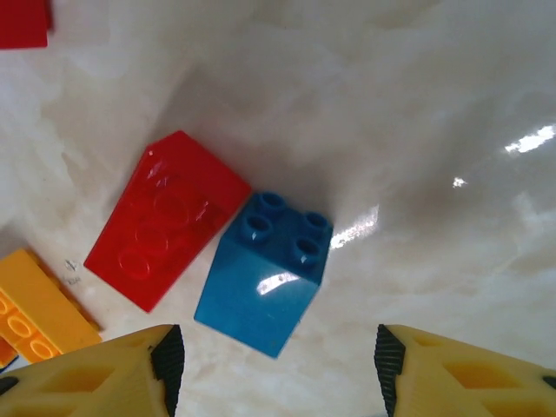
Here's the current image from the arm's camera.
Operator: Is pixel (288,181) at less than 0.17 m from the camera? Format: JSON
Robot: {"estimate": true}
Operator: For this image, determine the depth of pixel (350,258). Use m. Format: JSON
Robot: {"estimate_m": 0.126}
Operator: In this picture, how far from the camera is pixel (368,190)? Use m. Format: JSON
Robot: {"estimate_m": 0.112}
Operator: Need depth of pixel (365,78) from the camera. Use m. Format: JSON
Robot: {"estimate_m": 0.097}
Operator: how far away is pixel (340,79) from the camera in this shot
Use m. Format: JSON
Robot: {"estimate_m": 0.099}
